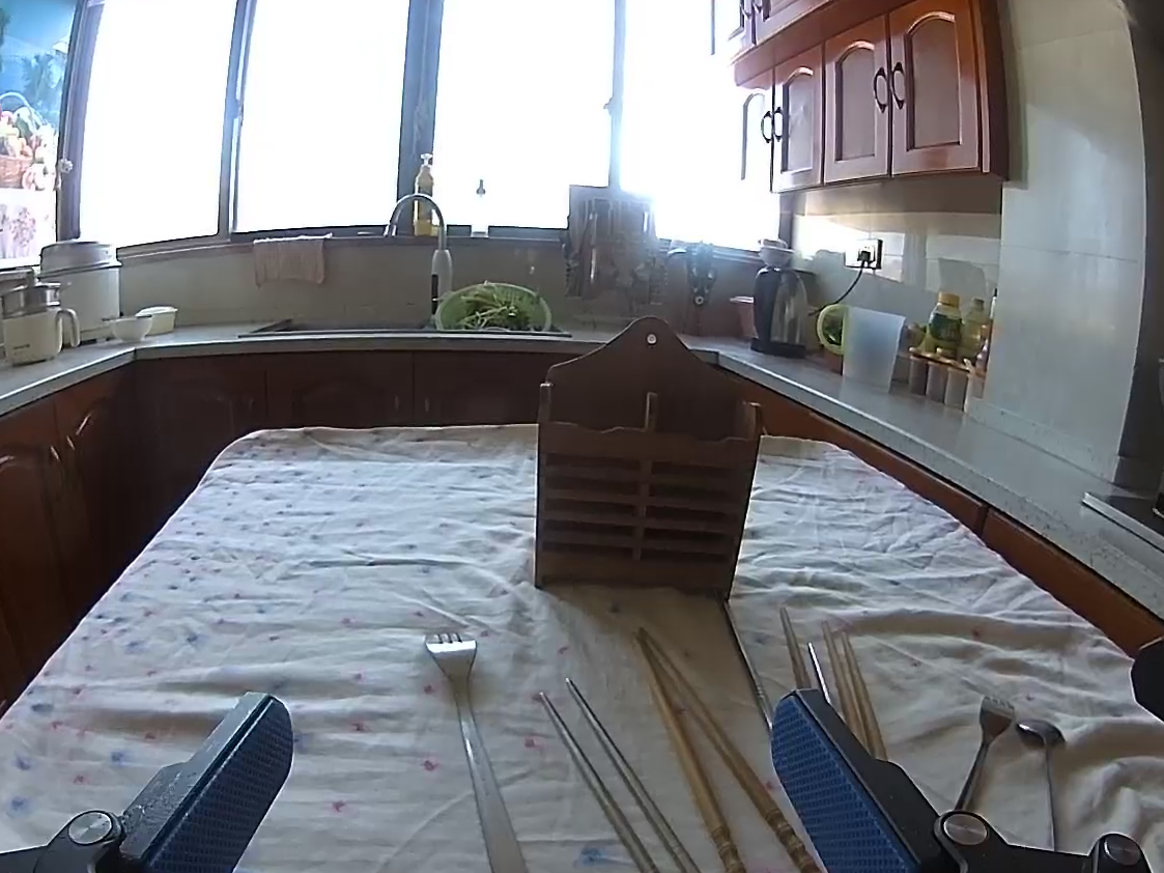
If a zoomed-in crop is centered on the fork at [455, 654] and I want it on the wooden chopstick at [698, 781] instead, which way do I slide the crop, left or right? Answer: right
Suppose the fork at [455, 654] and the wooden chopstick at [698, 781] swapped spots. In the image, which side of the wooden chopstick at [698, 781] would the fork at [455, 654] then be on: right or left? Answer: right
